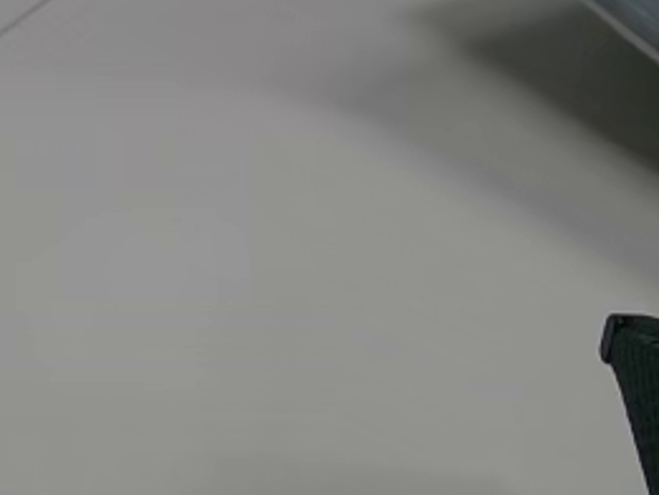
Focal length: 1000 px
**Question:** What's the as-the-crow-flies distance from the surface at (x=640, y=329) to the surface at (x=450, y=162)? I need it in centimetres. No need to be exact. Say it as you would aloud.
**Answer:** twelve centimetres

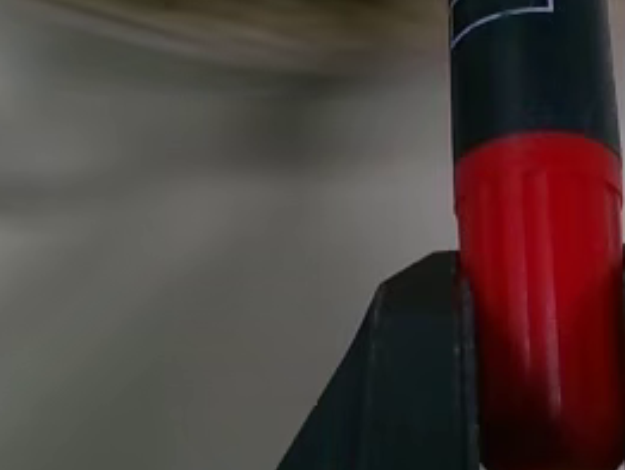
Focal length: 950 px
**Question:** What's the as-the-crow-flies distance from the surface at (x=561, y=270) to the surface at (x=571, y=370)? I need it in centimetres. No need to be exact. Say it as you would aloud.
**Answer:** one centimetre

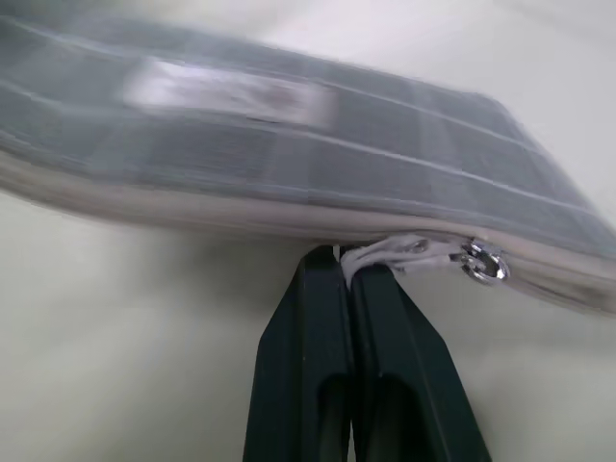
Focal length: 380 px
**Question:** What's the as-the-crow-flies distance from the surface at (x=312, y=227) to the surface at (x=370, y=350)? I need it in centimetres. No need to be exact. Say it as you would aloud.
**Answer:** three centimetres

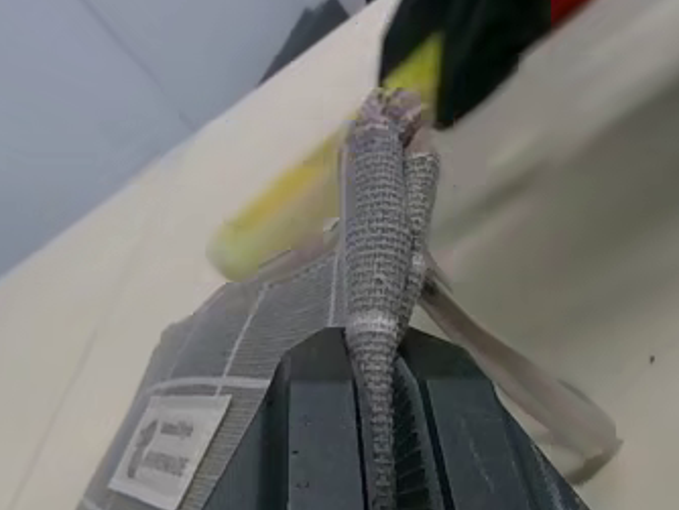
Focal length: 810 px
**Question:** What's the as-the-crow-flies distance from the surface at (x=600, y=167) to the surface at (x=395, y=317)? I need it in centimetres. No need to be exact. Say it as you would aloud.
**Answer:** twenty centimetres

